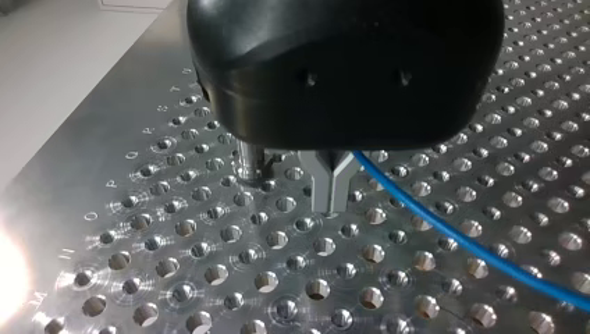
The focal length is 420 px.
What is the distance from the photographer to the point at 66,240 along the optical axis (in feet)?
0.586

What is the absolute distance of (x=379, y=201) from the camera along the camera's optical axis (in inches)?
7.60

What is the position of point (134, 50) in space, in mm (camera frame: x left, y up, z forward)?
(112, 88, 288)

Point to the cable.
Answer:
[459, 235]

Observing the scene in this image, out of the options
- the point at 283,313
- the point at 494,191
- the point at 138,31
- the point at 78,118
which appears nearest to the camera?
the point at 283,313

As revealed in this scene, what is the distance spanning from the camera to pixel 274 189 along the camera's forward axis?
198mm

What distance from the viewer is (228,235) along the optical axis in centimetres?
18.1

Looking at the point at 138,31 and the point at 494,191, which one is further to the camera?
the point at 138,31

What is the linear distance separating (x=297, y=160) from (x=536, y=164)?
118 millimetres

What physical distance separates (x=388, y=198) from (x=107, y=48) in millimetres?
227

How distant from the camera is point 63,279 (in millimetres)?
166

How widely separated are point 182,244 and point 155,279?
1.8 cm

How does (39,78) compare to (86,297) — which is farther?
(39,78)

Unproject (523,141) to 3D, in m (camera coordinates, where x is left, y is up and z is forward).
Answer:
(-0.117, 0.020, 0.221)

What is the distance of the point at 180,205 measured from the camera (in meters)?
0.192

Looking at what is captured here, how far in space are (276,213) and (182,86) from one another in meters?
0.117

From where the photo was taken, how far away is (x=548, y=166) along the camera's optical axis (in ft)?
0.683

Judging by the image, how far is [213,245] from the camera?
176mm
